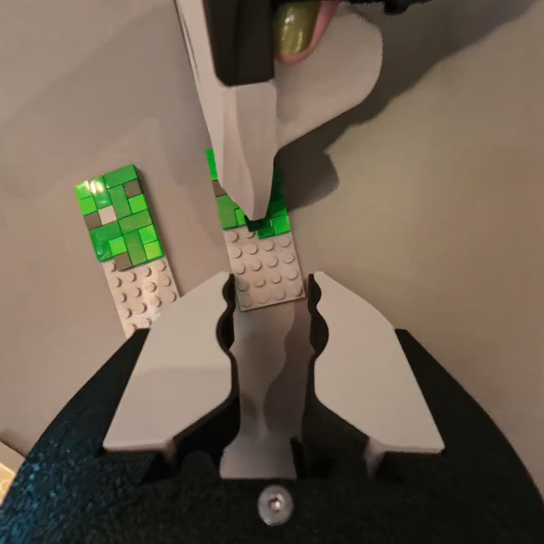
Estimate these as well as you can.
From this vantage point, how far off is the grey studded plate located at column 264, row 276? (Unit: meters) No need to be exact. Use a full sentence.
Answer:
In camera coordinates, the grey studded plate located at column 264, row 276 has a depth of 0.15 m.
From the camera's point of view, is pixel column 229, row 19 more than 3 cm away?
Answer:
Yep.
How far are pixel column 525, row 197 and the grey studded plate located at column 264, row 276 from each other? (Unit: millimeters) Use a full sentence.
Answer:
Pixel column 525, row 197 and the grey studded plate located at column 264, row 276 sit about 129 mm from each other.
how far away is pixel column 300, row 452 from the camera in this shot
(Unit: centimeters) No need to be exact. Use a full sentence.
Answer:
In this image, the depth of pixel column 300, row 452 is roughly 14 cm.
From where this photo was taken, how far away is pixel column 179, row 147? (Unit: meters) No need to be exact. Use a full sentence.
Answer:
Measured from the camera, pixel column 179, row 147 is 0.16 m away.
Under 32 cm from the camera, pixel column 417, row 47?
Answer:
Yep.
